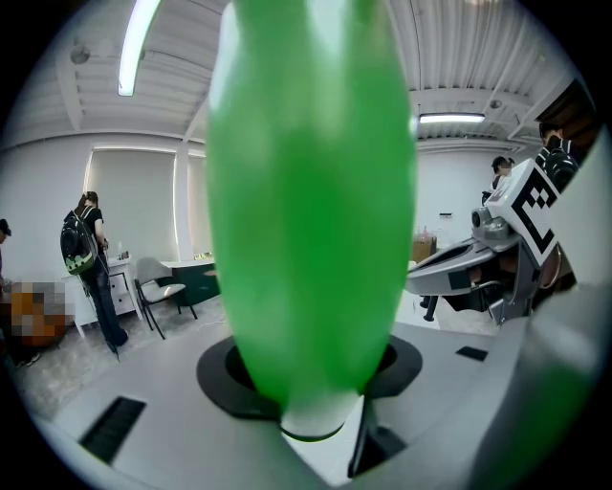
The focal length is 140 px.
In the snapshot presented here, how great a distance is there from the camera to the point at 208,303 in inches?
64.71

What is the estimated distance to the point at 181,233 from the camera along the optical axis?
1.952 m

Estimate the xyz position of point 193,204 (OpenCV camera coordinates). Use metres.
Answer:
(-2.034, -0.731, 2.166)

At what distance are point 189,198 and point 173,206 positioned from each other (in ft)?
1.060

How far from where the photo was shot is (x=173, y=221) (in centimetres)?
191.0

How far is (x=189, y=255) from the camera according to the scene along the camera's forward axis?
2.078 metres

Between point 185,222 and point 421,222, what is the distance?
461.3cm

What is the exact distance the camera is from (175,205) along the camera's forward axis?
185.1cm

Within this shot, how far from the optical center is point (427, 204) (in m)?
2.526

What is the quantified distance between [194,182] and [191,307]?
2170 mm

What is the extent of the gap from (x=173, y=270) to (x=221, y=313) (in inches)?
29.83

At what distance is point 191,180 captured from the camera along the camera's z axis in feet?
6.850

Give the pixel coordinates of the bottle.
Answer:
(312, 192)

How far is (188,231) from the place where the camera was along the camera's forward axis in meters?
2.059

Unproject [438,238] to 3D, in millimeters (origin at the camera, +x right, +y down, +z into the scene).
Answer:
(2849, -129, 2474)
